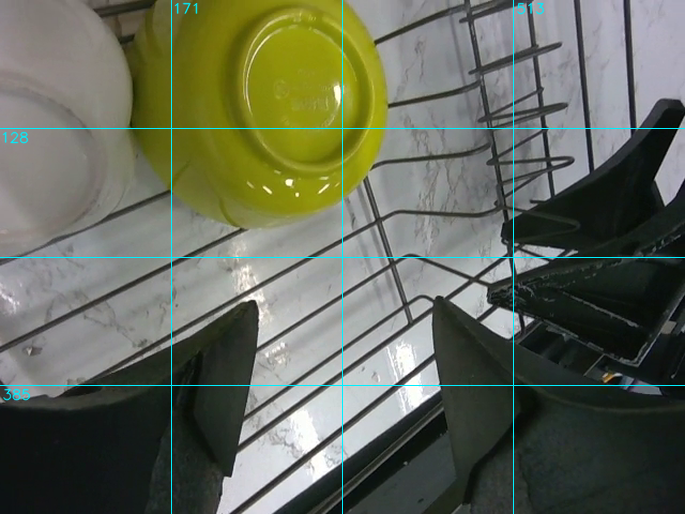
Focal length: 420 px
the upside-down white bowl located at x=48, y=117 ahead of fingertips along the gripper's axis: 2.4cm
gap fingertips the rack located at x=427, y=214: 16.6cm
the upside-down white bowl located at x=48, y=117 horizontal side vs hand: left
